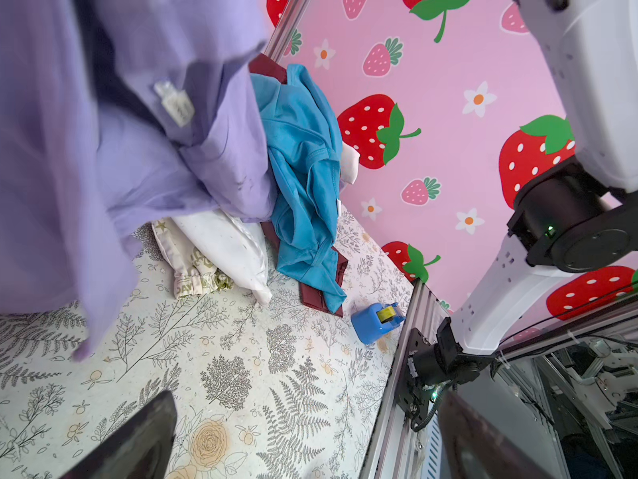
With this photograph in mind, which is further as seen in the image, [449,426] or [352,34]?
[352,34]

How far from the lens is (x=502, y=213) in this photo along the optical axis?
643 mm

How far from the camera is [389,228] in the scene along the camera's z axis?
766 millimetres

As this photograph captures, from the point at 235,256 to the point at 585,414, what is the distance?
1.365m

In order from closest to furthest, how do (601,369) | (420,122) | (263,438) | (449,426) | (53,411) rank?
(449,426) < (53,411) < (263,438) < (420,122) < (601,369)

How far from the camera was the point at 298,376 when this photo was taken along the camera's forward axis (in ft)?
1.217

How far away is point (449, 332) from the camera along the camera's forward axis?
1.538 ft

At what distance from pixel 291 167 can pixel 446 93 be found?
459 mm

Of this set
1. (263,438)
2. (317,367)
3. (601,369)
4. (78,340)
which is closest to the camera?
(78,340)

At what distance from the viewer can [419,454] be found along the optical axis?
16.60 inches

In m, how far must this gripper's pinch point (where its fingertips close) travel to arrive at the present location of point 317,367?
0.332

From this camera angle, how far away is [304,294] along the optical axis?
457mm

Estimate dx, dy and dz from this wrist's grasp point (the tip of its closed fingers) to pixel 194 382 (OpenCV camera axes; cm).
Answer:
(-13.5, 9.5, 19.7)

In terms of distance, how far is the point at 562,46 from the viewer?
0.187 meters

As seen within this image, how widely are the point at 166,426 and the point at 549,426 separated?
1042 millimetres

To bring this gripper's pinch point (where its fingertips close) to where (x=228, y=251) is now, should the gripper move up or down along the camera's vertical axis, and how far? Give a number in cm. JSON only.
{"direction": "up", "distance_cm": 3.9}

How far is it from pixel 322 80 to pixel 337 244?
0.413m

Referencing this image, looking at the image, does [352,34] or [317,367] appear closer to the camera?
[317,367]

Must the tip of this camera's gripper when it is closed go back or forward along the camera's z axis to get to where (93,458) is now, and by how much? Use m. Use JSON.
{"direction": "back", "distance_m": 0.032}

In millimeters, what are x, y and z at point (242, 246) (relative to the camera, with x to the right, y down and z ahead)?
(-102, 9, 349)

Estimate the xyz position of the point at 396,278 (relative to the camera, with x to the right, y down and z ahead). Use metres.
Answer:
(0.196, 0.096, 0.691)

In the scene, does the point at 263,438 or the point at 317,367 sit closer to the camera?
the point at 263,438

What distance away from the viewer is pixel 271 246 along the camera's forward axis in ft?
1.570

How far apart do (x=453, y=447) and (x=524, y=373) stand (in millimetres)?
1020

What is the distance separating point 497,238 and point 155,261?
0.720m

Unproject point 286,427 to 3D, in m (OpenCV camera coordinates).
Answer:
(-0.041, 0.217, 0.322)

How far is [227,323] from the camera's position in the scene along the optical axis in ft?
1.149
